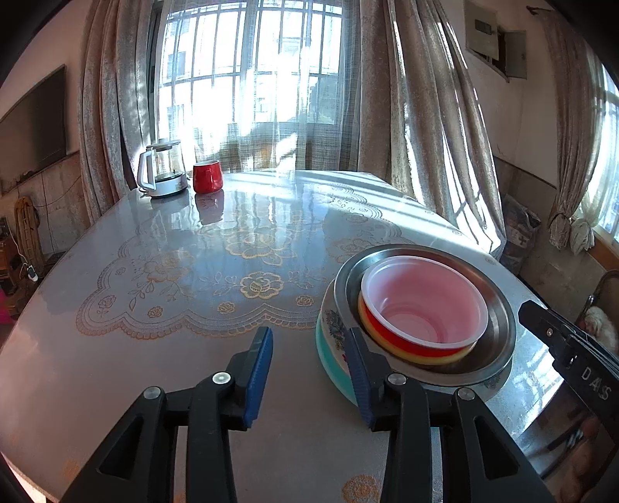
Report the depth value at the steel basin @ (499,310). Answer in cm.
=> Looks like 17.1 centimetres.
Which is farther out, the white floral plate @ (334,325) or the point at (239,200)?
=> Probably the point at (239,200).
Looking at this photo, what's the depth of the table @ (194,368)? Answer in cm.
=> Looks like 19.6 centimetres.
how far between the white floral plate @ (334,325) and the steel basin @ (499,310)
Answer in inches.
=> Just about 6.5 inches.
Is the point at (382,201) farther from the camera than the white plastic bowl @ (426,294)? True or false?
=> true
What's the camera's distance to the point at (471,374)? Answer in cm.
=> Somewhere near 11.9 centimetres.
